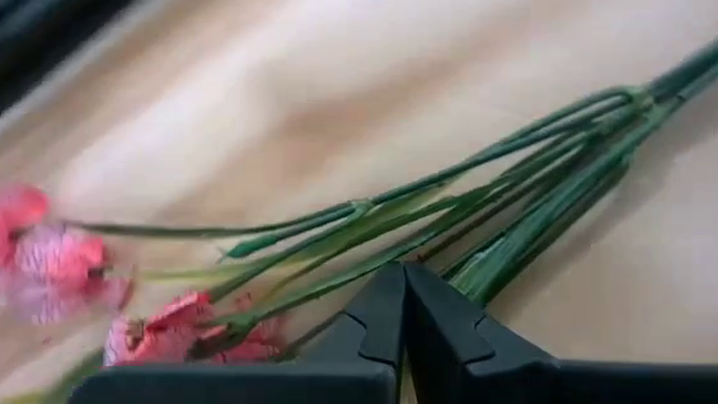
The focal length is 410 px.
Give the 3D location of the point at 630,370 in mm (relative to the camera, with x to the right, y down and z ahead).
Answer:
(24, 15, 35)

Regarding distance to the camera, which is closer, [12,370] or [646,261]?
[646,261]

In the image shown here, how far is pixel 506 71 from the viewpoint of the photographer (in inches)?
4.48

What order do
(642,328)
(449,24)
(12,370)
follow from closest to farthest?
(642,328), (449,24), (12,370)

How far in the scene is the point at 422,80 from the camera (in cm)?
12.0

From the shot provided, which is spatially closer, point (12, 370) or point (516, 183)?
point (516, 183)

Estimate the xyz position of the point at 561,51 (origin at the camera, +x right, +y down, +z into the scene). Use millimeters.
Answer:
(55, -41, 110)

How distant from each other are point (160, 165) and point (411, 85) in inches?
3.47

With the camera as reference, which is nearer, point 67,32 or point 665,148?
point 665,148

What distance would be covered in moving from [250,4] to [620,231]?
132 mm

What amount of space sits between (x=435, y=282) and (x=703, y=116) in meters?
0.079

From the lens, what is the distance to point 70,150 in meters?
0.154

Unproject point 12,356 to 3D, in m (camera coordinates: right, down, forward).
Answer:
(-0.124, 0.055, 0.148)

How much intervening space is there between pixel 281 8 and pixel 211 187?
63mm

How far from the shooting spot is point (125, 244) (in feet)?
0.462

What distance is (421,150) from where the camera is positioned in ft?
0.385

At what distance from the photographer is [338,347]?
0.062 metres

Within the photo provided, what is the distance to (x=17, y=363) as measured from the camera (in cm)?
14.7

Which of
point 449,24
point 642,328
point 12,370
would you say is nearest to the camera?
point 642,328

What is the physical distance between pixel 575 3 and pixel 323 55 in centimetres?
7.3

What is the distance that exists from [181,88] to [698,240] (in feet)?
0.517

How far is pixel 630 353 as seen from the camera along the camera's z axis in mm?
95

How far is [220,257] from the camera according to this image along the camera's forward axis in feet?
0.425
